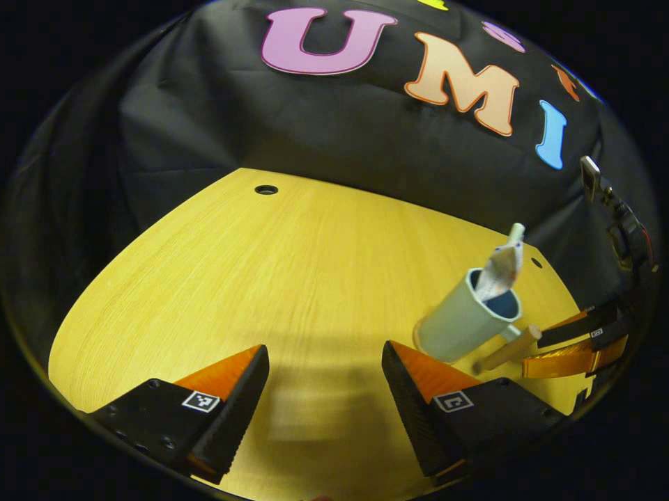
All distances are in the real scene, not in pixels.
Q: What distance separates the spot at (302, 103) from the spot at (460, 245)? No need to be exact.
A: approx. 54 cm
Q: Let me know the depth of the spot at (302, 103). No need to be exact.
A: approx. 42 cm
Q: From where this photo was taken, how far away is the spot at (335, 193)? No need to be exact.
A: approx. 54 cm
